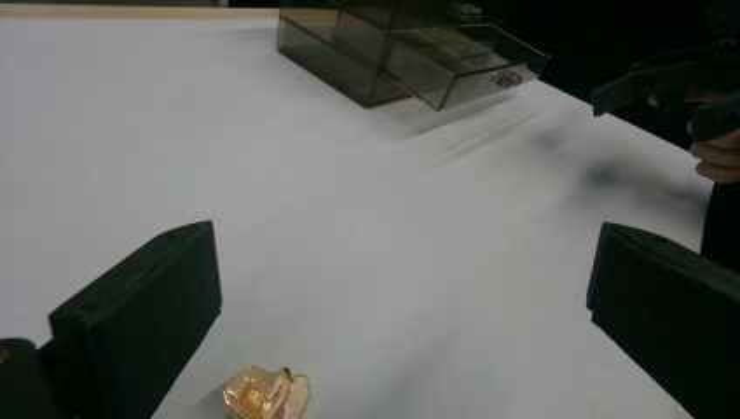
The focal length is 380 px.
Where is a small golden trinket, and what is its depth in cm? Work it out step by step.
Pixel: (264, 393)
Opposite edges: (222, 392), (309, 392)
Apparent span = 309 - 222 = 87 px
True span ≈ 3.2 cm
Distance = focal length * true span / apparent span = 380 * 3.2 / 87 = 14.0 cm
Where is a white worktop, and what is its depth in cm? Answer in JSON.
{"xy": [332, 199], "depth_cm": 24.4}
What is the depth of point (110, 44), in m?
0.32
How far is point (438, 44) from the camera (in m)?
0.36
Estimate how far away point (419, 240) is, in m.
0.24
